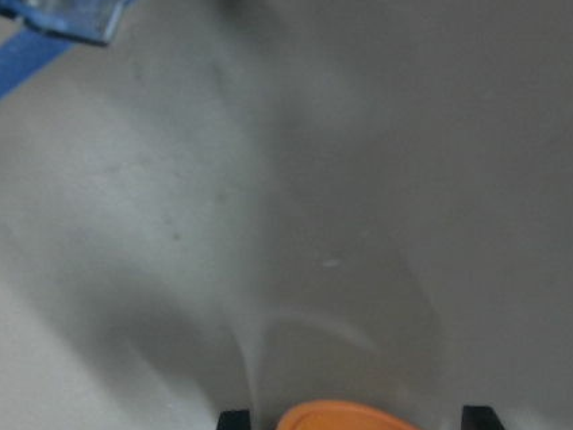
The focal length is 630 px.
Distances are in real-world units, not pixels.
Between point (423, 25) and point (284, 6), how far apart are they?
3.2 cm

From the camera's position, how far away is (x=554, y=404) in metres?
0.158

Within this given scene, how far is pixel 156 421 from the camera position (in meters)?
0.164

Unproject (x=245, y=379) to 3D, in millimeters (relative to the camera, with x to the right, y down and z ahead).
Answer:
(-11, 42, 161)

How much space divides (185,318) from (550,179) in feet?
0.313

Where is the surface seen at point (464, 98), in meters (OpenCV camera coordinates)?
(0.041, -0.027, 0.145)

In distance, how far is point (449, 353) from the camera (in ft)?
0.514

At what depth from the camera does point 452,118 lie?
14.6cm

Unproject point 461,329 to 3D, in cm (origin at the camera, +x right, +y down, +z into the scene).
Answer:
(4.4, 2.9, 15.5)

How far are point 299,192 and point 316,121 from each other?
0.058 feet

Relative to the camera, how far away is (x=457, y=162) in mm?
148

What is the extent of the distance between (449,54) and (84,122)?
3.43 inches

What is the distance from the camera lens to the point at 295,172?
0.150 m

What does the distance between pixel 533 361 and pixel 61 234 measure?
0.122 m

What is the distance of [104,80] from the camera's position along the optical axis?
0.489 ft

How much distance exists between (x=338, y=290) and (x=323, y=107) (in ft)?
0.147

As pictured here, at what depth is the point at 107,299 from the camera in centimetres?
15.9

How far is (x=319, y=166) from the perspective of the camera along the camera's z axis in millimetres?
150
